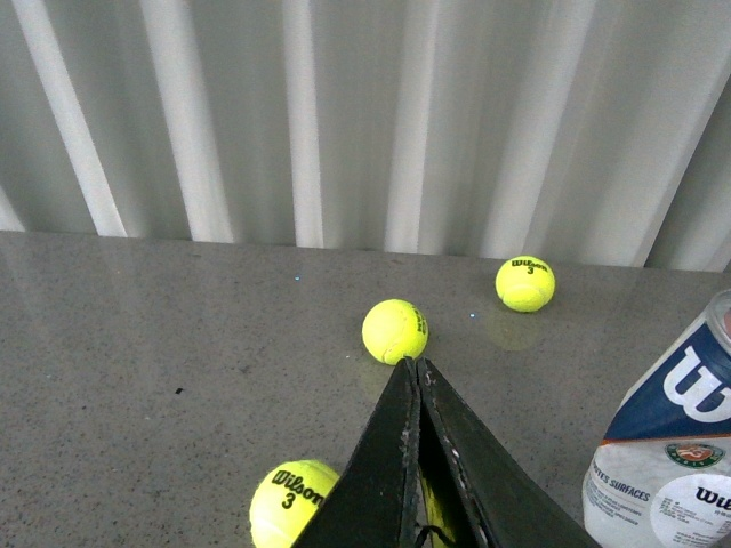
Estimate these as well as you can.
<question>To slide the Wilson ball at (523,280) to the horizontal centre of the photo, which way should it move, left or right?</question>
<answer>left</answer>
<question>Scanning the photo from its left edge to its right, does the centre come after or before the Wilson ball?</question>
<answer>before</answer>
